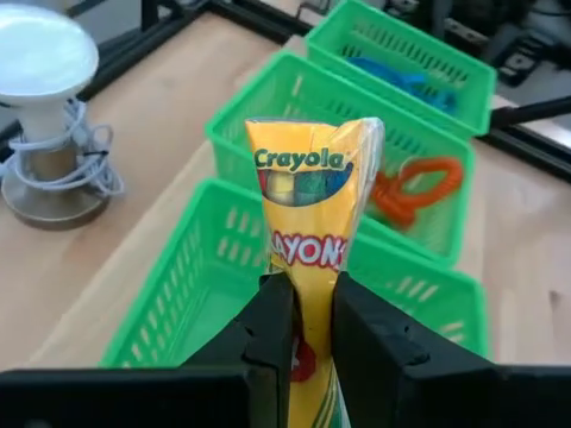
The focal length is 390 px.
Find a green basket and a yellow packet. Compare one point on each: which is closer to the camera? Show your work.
Green basket: at (357, 33), depth ≈ 34.9 cm
Yellow packet: at (317, 158), depth ≈ 10.2 cm
Depths: 10.2 < 34.9
Closer to the camera: yellow packet
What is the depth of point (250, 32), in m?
0.621
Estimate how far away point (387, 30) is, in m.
0.341
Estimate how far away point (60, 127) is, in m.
0.304
